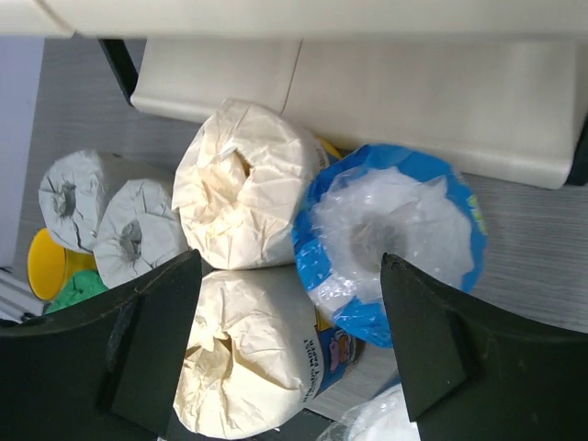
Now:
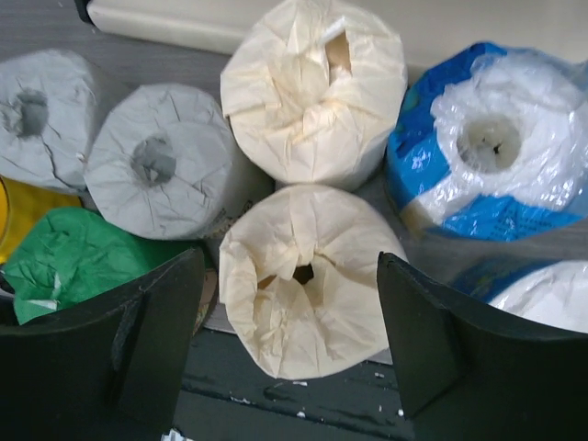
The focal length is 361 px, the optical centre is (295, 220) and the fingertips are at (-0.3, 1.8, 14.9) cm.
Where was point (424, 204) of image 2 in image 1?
[313, 300]
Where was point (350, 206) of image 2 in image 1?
[251, 296]
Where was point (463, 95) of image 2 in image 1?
[336, 203]
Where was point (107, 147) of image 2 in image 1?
[106, 228]
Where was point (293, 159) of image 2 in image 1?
[212, 250]
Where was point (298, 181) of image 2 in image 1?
[220, 268]
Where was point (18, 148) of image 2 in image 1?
[60, 225]
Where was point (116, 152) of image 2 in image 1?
[111, 232]
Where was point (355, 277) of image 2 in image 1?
[245, 362]
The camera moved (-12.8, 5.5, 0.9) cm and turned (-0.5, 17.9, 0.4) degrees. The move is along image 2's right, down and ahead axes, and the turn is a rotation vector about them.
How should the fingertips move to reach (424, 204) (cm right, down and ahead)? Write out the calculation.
Same point in image 1: (313, 300)
Lens distortion: small
With the camera's turn undone = (313, 300) rotated by (0.5, -17.9, -0.4) degrees = (199, 300)
Disparity in x = 199 - 424 = -225 px
Pixels from centre = 199 - 295 = -96 px
Depth = (focal length × move right - pixels from centre × move ahead) / disparity = (361 × (-12.8) - (-96) × 0.9) / (-225) = (-4620.8 - (-86.4)) / (-225) = -4534.4 / (-225) = 20.2 cm
Right of the camera = (x - centre x) × depth / focal length = (424 - 295) × 20.2 / 361 = 7.2 cm
Down from the camera = (y - centre y) × depth / focal length = (204 - 220) × 20.2 / 361 = -0.9 cm
Offset = (right, down, depth) - fingertips = (7.2, -0.9, 20.2) - (-0.3, 1.8, 14.9) = (7.5, -2.7, 5.3) cm
Between the fingers? no
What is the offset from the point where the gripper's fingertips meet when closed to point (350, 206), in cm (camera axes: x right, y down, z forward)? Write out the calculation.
Same point in image 1: (251, 296)
Lens distortion: small
With the camera's turn undone = (251, 296) rotated by (0.5, -17.9, -0.4) degrees = (129, 300)
Disparity in x = 129 - 350 = -221 px
Pixels from centre = 129 - 295 = -166 px
Depth = (focal length × move right - pixels from centre × move ahead) / disparity = (361 × (-12.8) - (-166) × 0.9) / (-221) = (-4620.8 - (-149.4)) / (-221) = -4471.4 / (-221) = 20.2 cm
Right of the camera = (x - centre x) × depth / focal length = (350 - 295) × 20.2 / 361 = 3.1 cm
Down from the camera = (y - centre y) × depth / focal length = (206 - 220) × 20.2 / 361 = -0.8 cm
Offset = (right, down, depth) - fingertips = (3.1, -0.8, 20.2) - (-0.3, 1.8, 14.9) = (3.4, -2.6, 5.3) cm
Between the fingers? no
